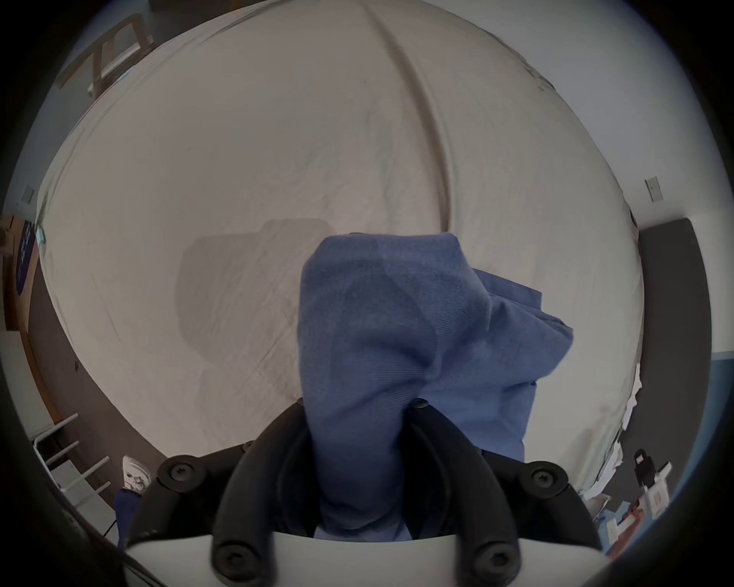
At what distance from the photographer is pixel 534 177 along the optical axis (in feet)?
0.662

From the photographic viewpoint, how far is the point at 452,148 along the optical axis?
0.172 metres

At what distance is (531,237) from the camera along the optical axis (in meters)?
0.185

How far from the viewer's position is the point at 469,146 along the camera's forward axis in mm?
178

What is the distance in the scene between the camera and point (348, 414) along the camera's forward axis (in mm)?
76

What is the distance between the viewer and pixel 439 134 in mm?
171

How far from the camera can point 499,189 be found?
17.7 centimetres

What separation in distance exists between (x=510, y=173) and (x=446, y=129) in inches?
3.47

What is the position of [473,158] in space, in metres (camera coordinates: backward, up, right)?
(-0.177, 0.139, 0.108)

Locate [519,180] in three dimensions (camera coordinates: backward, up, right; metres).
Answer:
(-0.190, 0.133, 0.177)

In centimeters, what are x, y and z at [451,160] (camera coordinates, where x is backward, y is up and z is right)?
(-17.0, 12.7, 7.9)

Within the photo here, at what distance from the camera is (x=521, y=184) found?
0.623ft

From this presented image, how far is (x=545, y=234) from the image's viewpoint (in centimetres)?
19.4
